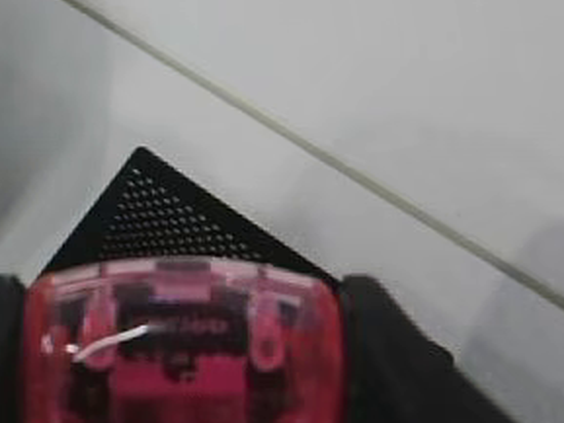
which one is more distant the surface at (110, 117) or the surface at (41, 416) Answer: the surface at (110, 117)
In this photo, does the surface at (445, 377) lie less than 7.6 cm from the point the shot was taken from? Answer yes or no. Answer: no
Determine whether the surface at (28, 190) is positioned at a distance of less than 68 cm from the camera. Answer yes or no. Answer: yes
